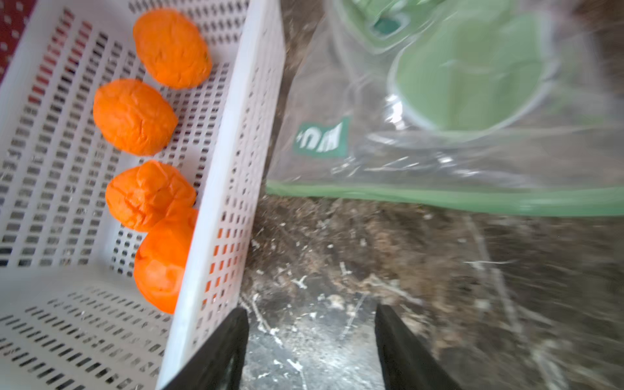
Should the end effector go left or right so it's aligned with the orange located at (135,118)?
Left.
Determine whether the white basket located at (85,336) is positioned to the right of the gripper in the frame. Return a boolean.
False
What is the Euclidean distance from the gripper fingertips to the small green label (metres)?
0.113 m.
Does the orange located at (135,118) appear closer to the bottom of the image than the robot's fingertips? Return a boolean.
False.
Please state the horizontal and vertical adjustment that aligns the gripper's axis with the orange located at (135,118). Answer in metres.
Left: 0.181 m, then up: 0.053 m.
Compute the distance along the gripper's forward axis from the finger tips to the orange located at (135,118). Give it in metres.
0.166 m.
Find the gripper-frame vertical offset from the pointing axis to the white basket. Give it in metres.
Down: 0.078 m.
